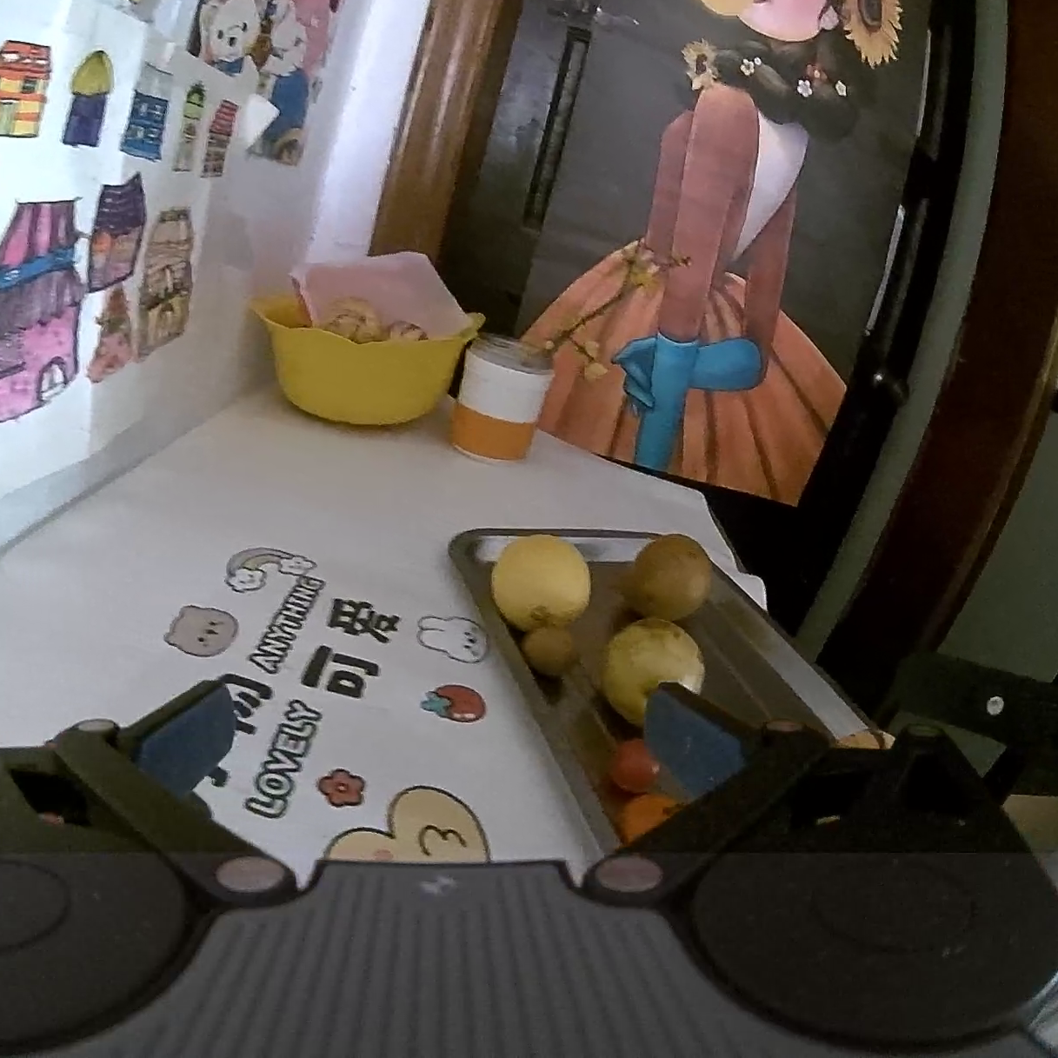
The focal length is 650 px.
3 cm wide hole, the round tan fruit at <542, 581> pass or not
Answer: Nope.
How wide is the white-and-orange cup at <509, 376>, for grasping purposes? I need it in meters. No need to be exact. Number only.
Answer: 0.08
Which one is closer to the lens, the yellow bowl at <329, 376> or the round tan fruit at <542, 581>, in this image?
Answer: round tan fruit
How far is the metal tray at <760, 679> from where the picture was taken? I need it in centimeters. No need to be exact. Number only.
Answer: 35
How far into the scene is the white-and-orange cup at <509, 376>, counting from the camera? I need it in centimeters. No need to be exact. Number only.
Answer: 55
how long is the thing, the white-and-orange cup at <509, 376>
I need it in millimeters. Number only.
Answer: 113
